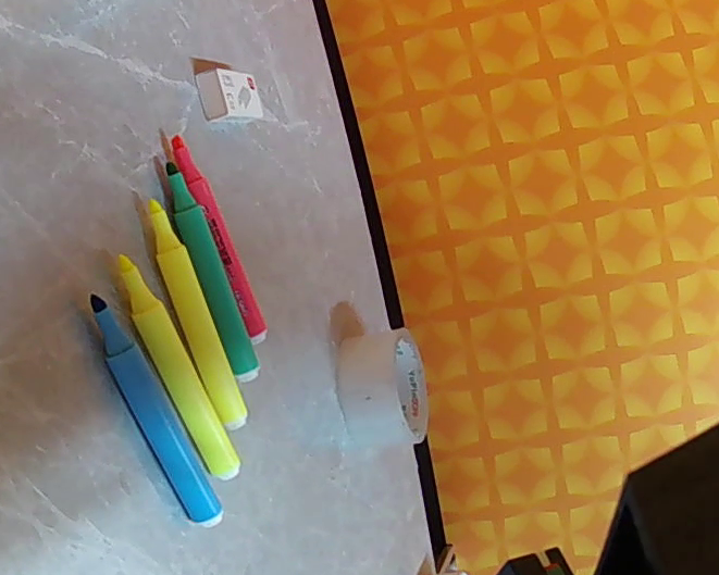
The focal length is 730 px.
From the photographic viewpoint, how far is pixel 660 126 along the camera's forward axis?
27.15 inches

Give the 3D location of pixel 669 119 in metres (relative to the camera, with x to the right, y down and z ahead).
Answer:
(0.323, -0.174, 0.687)

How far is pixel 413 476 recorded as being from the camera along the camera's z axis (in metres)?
0.692

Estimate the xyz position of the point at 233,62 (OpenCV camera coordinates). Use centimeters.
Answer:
(-8.3, -15.4, 47.9)

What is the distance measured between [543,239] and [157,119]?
1.555ft

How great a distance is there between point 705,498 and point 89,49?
32.2 cm

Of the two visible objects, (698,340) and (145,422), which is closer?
(145,422)

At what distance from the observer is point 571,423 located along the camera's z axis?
0.750 m

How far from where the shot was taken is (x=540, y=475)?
0.767m

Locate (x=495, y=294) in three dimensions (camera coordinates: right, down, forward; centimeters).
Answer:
(14.3, 0.6, 75.9)

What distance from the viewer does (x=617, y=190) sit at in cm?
71.1

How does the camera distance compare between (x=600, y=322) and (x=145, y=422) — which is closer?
(x=145, y=422)

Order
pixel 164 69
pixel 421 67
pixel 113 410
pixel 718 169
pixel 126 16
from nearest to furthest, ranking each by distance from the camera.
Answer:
pixel 113 410
pixel 126 16
pixel 164 69
pixel 718 169
pixel 421 67

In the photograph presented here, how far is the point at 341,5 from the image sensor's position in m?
0.766

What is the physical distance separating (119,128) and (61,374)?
0.429 ft

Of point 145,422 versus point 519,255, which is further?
point 519,255

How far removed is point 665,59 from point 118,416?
64.2cm

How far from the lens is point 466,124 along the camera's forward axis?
747 millimetres

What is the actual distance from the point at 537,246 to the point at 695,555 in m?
0.668

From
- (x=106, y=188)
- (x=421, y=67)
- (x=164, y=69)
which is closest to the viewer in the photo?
(x=106, y=188)

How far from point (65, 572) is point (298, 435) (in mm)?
230

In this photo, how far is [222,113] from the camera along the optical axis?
1.379ft

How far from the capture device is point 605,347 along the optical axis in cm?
73.2
